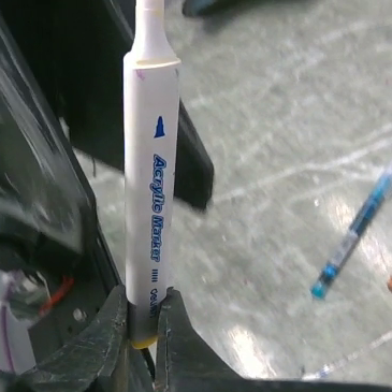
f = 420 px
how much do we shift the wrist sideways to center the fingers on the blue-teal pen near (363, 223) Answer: right by 16.8cm
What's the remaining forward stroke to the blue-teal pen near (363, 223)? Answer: approximately 15.4cm
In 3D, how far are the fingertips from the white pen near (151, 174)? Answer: approximately 6.0cm
